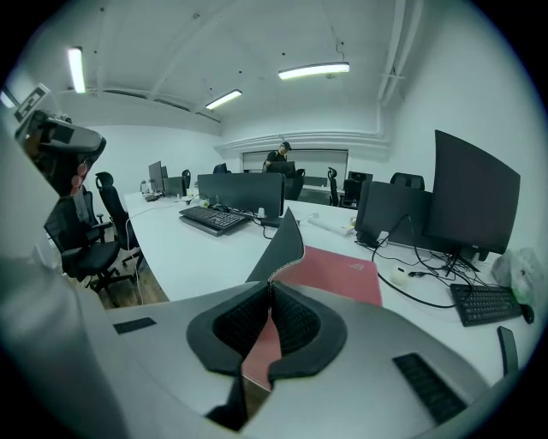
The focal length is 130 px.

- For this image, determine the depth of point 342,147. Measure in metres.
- Roughly 2.83 meters.
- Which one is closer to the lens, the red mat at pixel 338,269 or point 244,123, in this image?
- the red mat at pixel 338,269
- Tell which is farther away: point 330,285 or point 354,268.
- Probably point 354,268.
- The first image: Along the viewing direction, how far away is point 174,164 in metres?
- Its depth is about 3.05 meters.
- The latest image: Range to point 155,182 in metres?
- 1.37 meters or so.
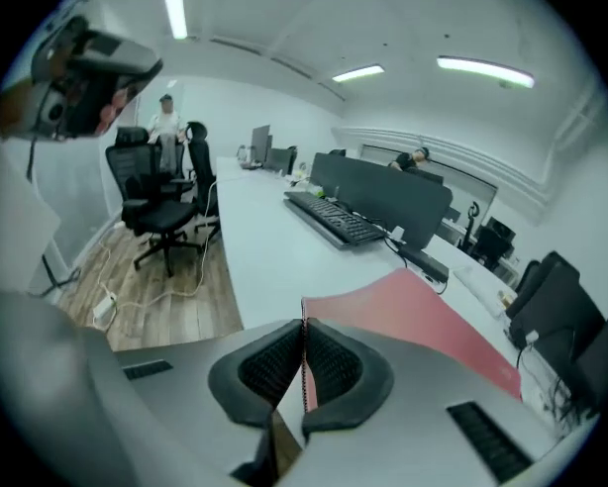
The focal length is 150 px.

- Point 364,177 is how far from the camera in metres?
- Depth: 0.62 meters.
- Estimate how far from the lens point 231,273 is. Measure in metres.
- Depth: 0.25 meters.
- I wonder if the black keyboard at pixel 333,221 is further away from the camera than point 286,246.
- yes
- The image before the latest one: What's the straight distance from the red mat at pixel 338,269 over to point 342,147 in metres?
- Close to 3.54 meters.
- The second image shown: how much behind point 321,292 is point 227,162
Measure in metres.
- Something like 1.50 meters.
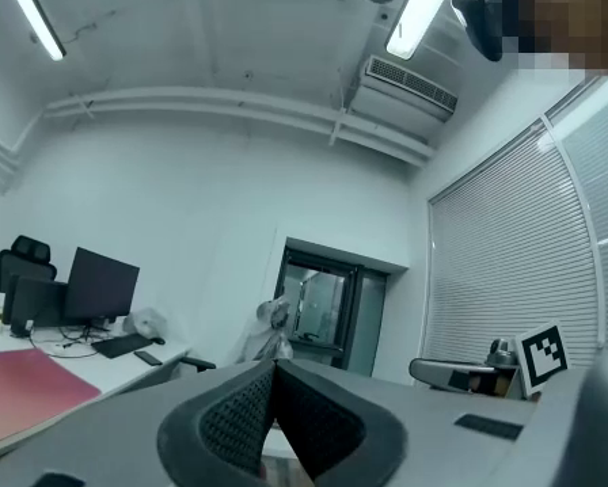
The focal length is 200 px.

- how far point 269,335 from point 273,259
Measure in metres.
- roughly 0.73 meters
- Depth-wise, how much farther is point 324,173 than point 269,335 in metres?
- by 1.01 meters
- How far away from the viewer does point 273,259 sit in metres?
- 1.62 meters.
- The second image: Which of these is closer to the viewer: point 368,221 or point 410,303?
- Point 410,303 is in front.
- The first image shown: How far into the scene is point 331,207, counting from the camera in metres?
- 1.05 meters or so.
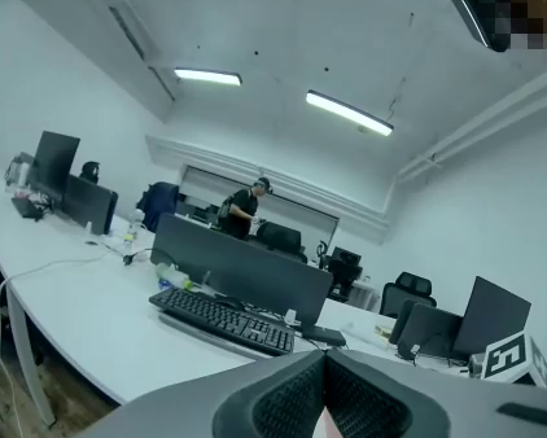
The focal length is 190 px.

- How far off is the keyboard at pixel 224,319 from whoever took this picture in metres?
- Around 0.54 meters.
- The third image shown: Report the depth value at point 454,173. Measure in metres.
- Maybe 1.52 meters.
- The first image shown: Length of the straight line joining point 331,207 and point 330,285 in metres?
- They're about 0.89 meters apart.
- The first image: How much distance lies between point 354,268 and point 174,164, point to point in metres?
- ~4.42 meters
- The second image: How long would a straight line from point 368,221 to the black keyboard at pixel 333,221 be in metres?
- Best guess: 0.28 meters.
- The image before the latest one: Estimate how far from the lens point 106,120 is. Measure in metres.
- Roughly 1.73 meters from the viewpoint.
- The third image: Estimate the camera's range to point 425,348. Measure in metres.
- Roughly 1.40 meters.
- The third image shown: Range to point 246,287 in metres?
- Roughly 1.52 meters from the viewpoint.
